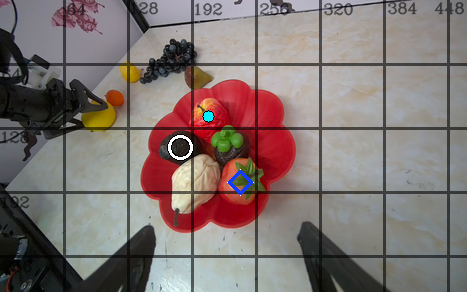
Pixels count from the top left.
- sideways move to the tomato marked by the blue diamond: 0.6 inches to the right
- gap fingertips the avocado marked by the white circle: 7.2 inches
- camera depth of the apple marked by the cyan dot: 10.6 inches
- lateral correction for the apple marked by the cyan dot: left
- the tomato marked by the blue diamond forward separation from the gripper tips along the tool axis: 3.7 inches
